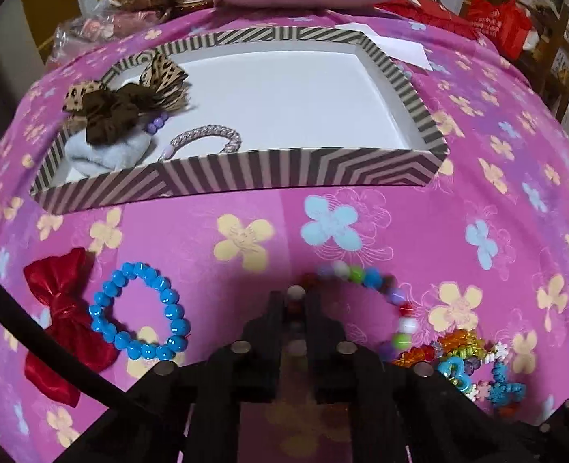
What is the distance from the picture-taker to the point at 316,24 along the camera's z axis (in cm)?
33.2

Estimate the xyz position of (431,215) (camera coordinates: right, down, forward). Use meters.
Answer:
(0.101, -0.012, 0.151)

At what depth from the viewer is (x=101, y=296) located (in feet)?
0.391

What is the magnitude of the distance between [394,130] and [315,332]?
0.180 m

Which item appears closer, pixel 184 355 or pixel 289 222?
pixel 184 355

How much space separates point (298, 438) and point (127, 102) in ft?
0.817

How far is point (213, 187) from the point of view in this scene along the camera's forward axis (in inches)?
6.02

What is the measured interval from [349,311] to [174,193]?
0.132 m

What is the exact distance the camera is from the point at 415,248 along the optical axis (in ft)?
0.463

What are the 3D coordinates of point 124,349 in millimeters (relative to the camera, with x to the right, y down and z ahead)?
(-97, 70, 115)

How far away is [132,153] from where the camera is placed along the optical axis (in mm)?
158

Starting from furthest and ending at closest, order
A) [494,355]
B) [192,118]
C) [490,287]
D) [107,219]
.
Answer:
[192,118] → [107,219] → [490,287] → [494,355]

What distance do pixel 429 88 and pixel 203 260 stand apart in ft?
1.028

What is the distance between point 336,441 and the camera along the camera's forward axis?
0.307 feet

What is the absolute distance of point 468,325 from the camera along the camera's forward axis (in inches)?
4.59

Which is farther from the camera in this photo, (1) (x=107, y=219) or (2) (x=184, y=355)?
(1) (x=107, y=219)

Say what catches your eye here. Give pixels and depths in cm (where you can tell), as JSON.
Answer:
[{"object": "red bow", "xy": [59, 316]}, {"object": "blue bead bracelet", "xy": [140, 311]}, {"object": "multicoloured bead bracelet", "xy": [370, 282]}, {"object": "striped box", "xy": [295, 169], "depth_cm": 14.2}, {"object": "leopard-print bow", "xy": [124, 100], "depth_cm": 14.6}, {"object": "braided hair band", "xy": [210, 137]}]

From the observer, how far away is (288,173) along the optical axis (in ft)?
0.478
